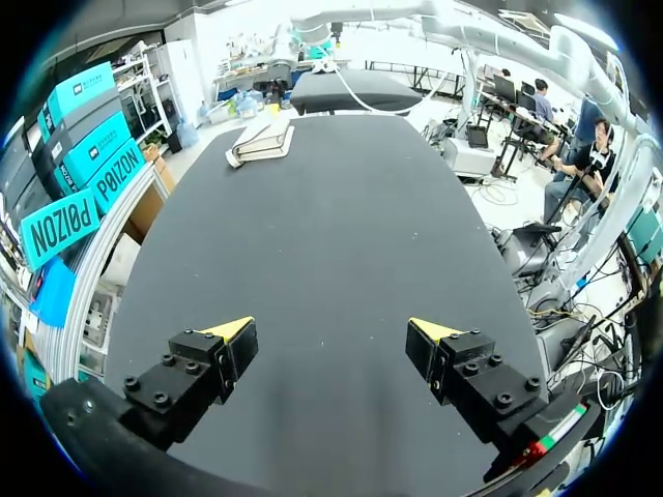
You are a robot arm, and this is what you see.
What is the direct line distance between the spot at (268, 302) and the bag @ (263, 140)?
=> Around 0.413 meters.
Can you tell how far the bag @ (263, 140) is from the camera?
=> Around 0.488 meters.
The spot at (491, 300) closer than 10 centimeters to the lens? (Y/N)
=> N.
